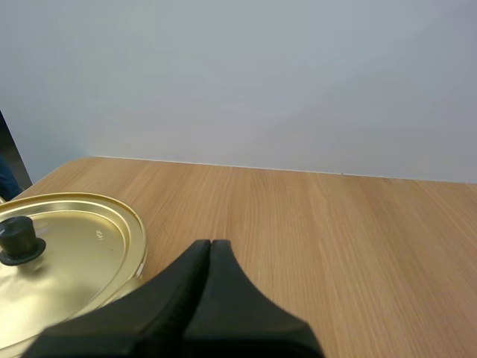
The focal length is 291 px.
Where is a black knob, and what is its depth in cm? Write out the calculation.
Pixel: (18, 240)
Opposite edges: (23, 215), (23, 263)
Size in the image = 263 - 215 = 48 px
Real size ~ 3.5 cm
Distance from the camera = focal length * real size / size in the image = 291 * 3.5 / 48 = 21.2 cm
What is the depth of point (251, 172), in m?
0.493
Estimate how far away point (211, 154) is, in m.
0.508
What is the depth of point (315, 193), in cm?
44.1
